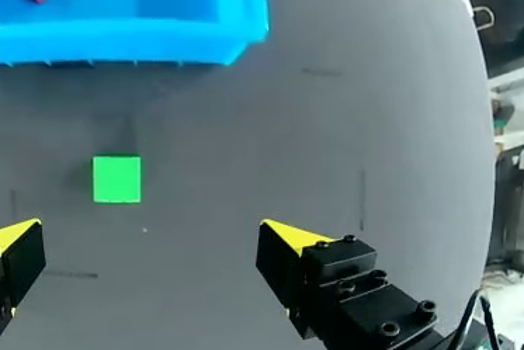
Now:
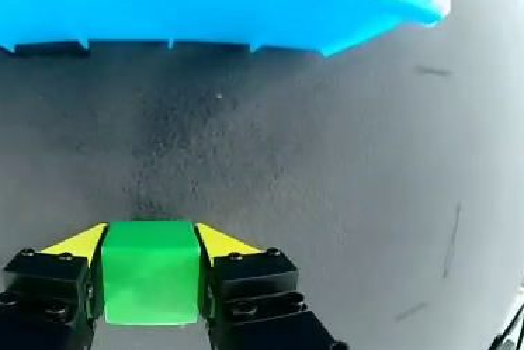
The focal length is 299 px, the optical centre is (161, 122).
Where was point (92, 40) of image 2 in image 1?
[94, 60]
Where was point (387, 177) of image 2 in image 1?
[280, 141]
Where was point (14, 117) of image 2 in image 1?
[49, 102]
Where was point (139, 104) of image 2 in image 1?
[119, 95]
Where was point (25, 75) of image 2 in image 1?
[56, 79]
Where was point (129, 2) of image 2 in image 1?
[113, 43]
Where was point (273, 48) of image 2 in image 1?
[191, 63]
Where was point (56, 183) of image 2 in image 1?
[73, 138]
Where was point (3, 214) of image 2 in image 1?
[38, 158]
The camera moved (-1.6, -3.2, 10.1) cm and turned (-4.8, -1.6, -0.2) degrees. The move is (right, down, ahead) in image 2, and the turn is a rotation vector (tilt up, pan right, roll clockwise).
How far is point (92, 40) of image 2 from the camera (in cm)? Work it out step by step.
In image 1: (94, 60)
Lens distortion: small
Without the rotation = (94, 60) rotated by (4.8, 1.6, 0.2) degrees = (102, 34)
Shift in x = 102 − 92 = 10 px
Pixels from centre = 102 − 161 = -59 px
Depth = (focal length × move right − pixels from centre × move ahead) / shift = (299 × (-1.6) − (-59) × 10.1) / 10 = (-478.4 − (-595.9)) / 10 = 117.5 / 10 = 11.8 cm
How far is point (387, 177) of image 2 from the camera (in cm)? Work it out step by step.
In image 1: (280, 141)
Lens distortion: too large to triangulate
Estimated depth ≈ 12.0 cm
